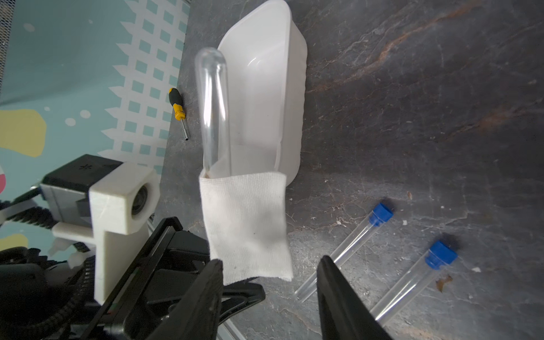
Input: Along the viewing direction, how far away is the surface at <285, 151>?
Output: 22.5 centimeters
Input: depth from camera for the surface at <346, 25>
Output: 24.7 centimeters
Input: Report the depth value at the surface at <102, 47>.
Output: 51.6 centimeters
Input: Find the distance between the surface at <384, 52> and the camera.
Output: 21.5 centimeters
Input: How far away from the viewer does the surface at <170, 170> sit?
Output: 56.8 centimeters
Input: Taking depth into account, what's the distance between the surface at <442, 16> and the surface at <285, 151>?
Output: 19.4 centimeters
